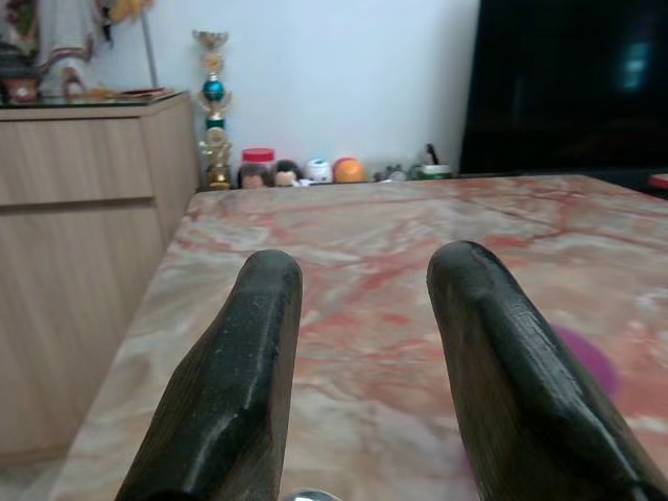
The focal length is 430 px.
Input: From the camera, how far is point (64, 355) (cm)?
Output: Looks like 91.4 cm.
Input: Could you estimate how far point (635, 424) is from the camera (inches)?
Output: That's 11.0 in.
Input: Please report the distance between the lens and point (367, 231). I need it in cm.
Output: I'd estimate 62.0 cm.
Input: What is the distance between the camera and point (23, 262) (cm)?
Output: About 82.9 cm from the camera.
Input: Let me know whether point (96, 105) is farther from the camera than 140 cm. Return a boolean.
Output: False
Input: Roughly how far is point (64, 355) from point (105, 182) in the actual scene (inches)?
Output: They're about 16.3 in apart.
